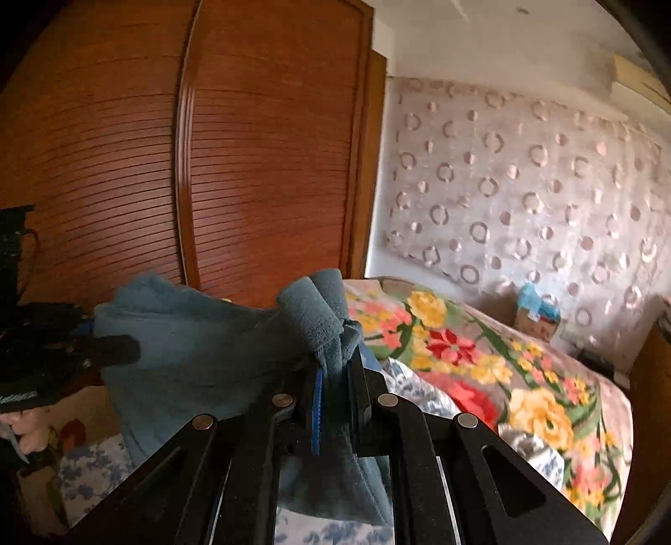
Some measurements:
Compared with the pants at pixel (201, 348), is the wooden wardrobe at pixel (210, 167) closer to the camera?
no
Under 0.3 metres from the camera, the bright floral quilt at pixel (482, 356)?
no
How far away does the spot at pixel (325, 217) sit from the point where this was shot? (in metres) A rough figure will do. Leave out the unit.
1.01
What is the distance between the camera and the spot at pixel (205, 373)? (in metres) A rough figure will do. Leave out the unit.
0.16
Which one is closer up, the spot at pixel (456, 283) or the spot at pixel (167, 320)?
spot at pixel (167, 320)
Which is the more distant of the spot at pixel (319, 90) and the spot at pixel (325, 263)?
spot at pixel (325, 263)
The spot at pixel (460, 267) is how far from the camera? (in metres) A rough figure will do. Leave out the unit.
1.78
